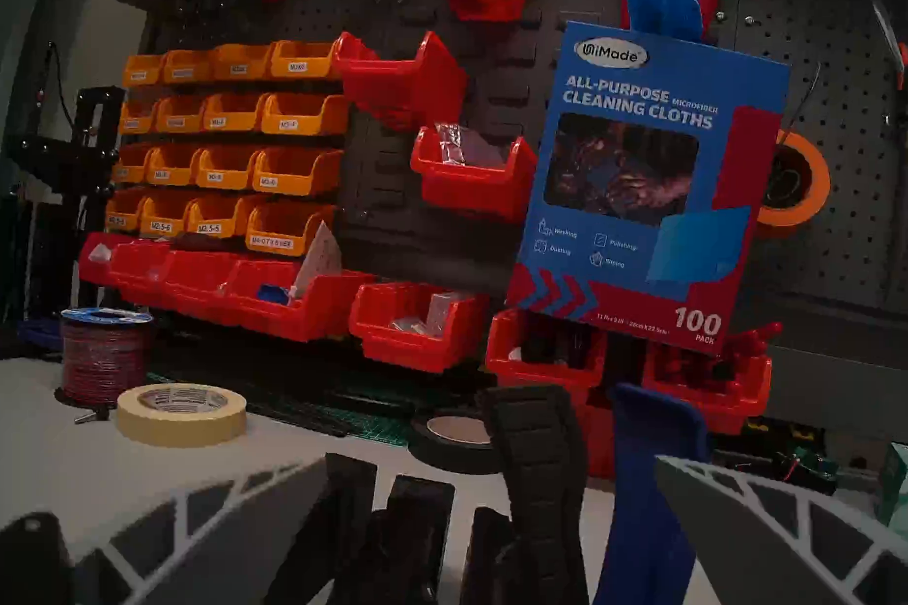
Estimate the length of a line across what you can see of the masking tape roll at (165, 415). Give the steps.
True span ≈ 11.0 cm
Edges: (116, 412), (246, 417)
Span in pixels = sqrt((246 - 116)^2 + (417 - 412)^2) = 130 px
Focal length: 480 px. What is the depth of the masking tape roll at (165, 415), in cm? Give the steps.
Depth = focal length * true span / span in pixels = 480 * 11.0 / 130 = 40.6 cm
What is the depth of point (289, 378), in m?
0.608
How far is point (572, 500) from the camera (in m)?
0.134
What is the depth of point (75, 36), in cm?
92.5
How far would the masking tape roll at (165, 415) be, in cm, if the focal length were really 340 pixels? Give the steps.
Depth = focal length * true span / span in pixels = 340 * 11.0 / 130 = 28.8 cm
